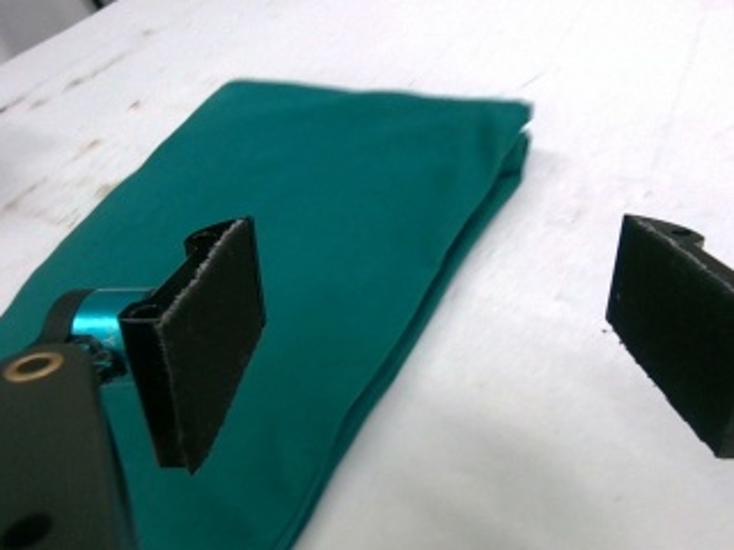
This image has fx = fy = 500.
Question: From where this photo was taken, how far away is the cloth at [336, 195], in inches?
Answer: 9.3 in.

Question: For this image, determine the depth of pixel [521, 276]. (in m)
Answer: Somewhere near 0.185 m.

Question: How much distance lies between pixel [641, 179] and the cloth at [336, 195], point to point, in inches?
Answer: That's roughly 5.3 in.

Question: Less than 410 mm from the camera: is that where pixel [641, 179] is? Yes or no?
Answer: yes

